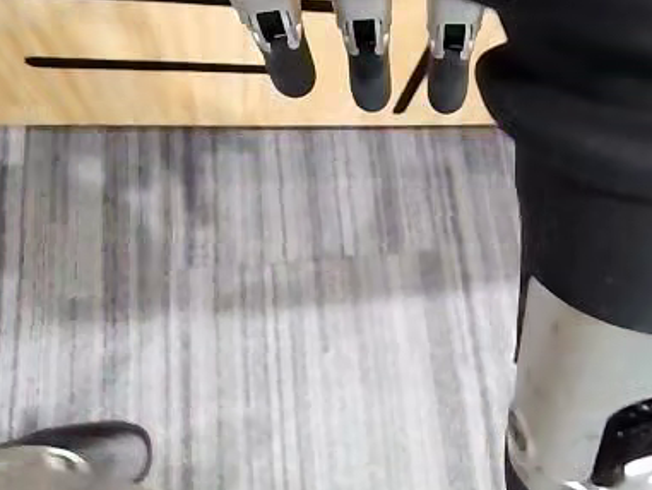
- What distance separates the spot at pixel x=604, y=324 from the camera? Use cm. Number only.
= 7.2
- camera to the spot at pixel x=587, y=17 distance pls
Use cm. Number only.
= 5.1
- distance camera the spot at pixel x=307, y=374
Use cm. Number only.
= 58.5
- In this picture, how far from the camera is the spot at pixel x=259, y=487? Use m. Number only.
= 0.554
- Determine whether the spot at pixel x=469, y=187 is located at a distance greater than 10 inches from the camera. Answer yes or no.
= yes
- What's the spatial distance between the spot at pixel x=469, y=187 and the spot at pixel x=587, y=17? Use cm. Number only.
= 61.7
